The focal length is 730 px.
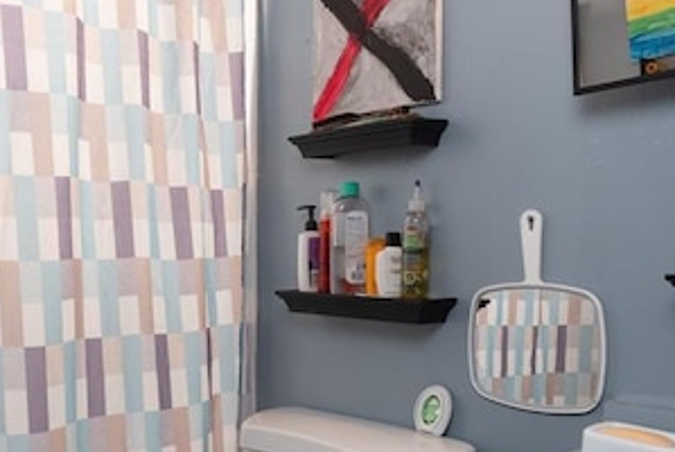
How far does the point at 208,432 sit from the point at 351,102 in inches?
32.1

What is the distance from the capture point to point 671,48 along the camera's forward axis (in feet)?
3.93

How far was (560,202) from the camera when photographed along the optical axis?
1330 millimetres

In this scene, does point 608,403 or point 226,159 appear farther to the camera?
point 226,159

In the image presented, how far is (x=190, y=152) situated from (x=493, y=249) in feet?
2.28

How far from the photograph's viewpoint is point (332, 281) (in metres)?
1.59

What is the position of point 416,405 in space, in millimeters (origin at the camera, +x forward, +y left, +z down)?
(1494, -150, 359)

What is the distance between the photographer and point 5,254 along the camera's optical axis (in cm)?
133

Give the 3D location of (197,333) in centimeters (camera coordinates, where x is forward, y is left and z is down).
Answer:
(165, 32, 25)

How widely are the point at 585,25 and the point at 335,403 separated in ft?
2.94

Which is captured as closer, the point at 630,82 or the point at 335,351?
the point at 630,82

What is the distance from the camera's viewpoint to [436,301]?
1.41 m

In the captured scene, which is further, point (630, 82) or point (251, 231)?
point (251, 231)

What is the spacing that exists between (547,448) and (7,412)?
3.23 ft

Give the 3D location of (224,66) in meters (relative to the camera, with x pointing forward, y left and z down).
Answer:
(1.75, 0.27, -0.38)

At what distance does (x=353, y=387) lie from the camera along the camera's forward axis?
162 cm

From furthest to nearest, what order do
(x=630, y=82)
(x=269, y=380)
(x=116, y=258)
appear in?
(x=269, y=380) → (x=116, y=258) → (x=630, y=82)

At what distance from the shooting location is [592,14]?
128 cm

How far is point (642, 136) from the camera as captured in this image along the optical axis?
125 centimetres

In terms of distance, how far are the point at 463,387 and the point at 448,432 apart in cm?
10

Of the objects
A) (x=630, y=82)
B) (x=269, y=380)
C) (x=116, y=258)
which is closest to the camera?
(x=630, y=82)

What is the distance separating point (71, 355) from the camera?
1429 mm

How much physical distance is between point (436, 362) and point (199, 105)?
2.57ft
